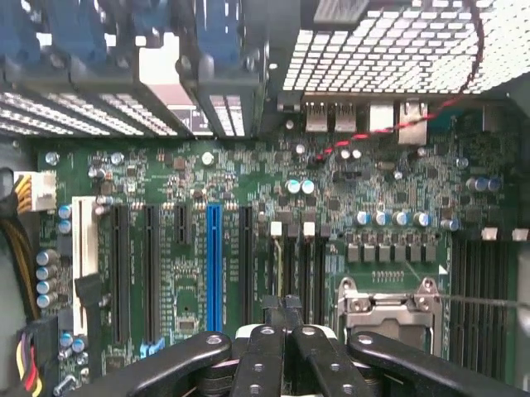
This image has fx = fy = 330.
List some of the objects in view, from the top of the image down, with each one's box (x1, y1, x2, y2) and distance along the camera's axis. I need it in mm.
- green computer motherboard: [38, 111, 518, 373]; 214 mm
- white power connector: [14, 171, 56, 212]; 195 mm
- white expansion slot: [71, 196, 99, 335]; 198 mm
- silver capacitor: [96, 196, 114, 205]; 200 mm
- black expansion slot: [174, 203, 191, 245]; 208 mm
- blue expansion slot: [206, 204, 223, 332]; 207 mm
- black expansion slot: [109, 204, 131, 344]; 207 mm
- black memory slot: [142, 205, 161, 343]; 207 mm
- black expansion slot: [238, 206, 254, 325]; 210 mm
- silver capacitor: [393, 211, 408, 226]; 211 mm
- silver capacitor: [413, 212, 430, 227]; 211 mm
- silver capacitor: [57, 219, 72, 234]; 203 mm
- black expansion slot: [282, 225, 296, 296]; 212 mm
- black memory slot: [313, 236, 328, 325]; 216 mm
- black memory slot: [298, 241, 312, 323]; 214 mm
- silver capacitor: [36, 249, 59, 266]; 205 mm
- silver capacitor: [36, 265, 57, 280]; 204 mm
- silver capacitor: [36, 279, 57, 294]; 204 mm
- silver capacitor: [36, 293, 58, 309]; 204 mm

